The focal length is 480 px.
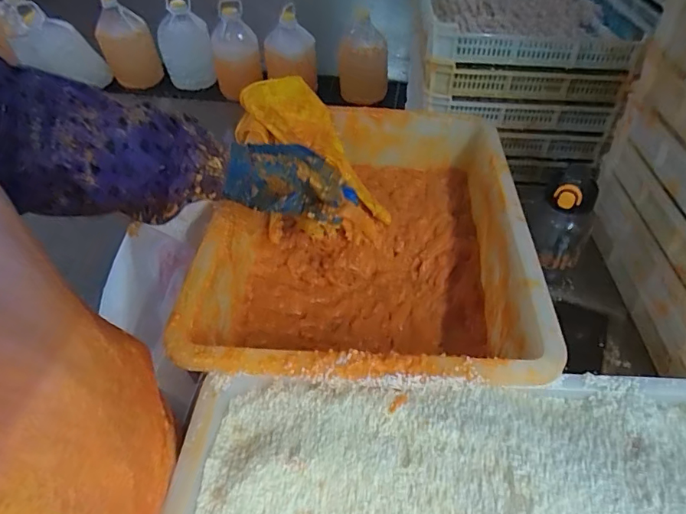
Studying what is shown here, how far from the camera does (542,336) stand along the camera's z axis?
48.2cm

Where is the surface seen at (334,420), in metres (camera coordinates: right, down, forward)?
(-0.007, 0.148, 0.432)

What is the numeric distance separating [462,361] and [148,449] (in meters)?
0.27

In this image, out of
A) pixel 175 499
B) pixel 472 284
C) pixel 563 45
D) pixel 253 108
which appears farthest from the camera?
pixel 563 45

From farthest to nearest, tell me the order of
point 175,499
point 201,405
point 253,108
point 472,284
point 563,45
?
1. point 563,45
2. point 253,108
3. point 472,284
4. point 201,405
5. point 175,499

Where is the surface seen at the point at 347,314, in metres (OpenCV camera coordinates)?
(0.007, 0.080, 0.664)

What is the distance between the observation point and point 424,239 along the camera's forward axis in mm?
777

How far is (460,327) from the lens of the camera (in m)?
0.70

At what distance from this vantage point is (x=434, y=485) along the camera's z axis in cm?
38.8

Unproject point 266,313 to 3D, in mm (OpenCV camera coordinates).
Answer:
(-104, 77, 657)

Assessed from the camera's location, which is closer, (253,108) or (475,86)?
(253,108)

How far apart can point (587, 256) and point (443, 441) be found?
2.041ft

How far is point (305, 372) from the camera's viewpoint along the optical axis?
1.456 feet

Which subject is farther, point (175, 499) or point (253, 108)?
point (253, 108)

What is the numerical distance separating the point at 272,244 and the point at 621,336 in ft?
1.80

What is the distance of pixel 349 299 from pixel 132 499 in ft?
1.39

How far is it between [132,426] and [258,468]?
136 millimetres

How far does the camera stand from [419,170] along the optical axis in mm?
921

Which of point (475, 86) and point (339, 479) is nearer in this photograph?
point (339, 479)

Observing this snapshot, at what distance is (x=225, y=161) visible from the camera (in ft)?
1.66

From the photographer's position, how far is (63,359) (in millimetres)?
267

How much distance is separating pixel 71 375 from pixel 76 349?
19 mm

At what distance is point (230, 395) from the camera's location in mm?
489
